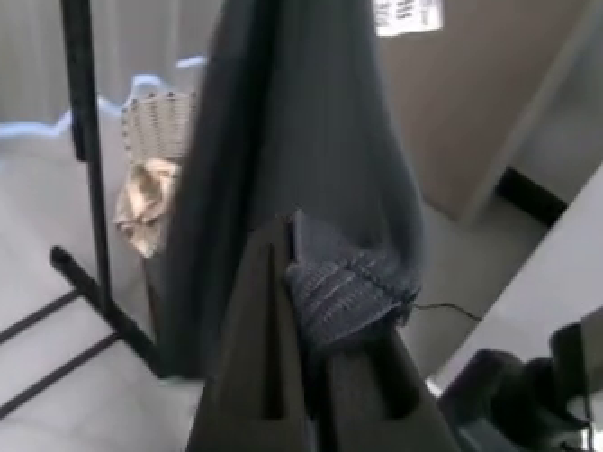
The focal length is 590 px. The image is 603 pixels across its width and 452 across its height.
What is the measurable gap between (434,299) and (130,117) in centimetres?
84.8

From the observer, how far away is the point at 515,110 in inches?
56.27

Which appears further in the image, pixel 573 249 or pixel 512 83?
pixel 512 83

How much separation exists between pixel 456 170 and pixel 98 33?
1007 mm

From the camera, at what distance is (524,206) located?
5.667 ft

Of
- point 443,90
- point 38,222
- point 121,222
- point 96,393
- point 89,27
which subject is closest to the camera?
point 89,27

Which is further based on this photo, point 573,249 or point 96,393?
point 96,393

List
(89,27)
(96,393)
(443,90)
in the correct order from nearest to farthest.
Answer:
(89,27), (96,393), (443,90)

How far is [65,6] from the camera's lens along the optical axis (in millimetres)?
715

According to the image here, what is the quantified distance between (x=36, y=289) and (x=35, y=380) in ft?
0.743

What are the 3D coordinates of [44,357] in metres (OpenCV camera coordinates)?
(-0.519, 0.266, 1.121)

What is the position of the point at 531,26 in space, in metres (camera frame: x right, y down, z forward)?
(0.497, -0.432, 1.338)

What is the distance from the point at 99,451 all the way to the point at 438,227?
1.026 meters

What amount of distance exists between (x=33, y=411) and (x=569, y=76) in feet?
4.714

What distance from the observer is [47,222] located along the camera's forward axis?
4.465 ft

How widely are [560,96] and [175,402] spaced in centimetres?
119.5

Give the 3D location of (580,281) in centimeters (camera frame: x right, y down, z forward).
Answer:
(38.0, 7.8, 83.3)

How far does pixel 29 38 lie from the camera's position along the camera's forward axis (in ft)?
4.454

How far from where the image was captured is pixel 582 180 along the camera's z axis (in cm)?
159.5

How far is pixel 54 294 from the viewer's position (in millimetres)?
1229

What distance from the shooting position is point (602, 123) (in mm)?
1511

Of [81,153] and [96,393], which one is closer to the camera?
[81,153]

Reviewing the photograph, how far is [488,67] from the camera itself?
4.687 ft
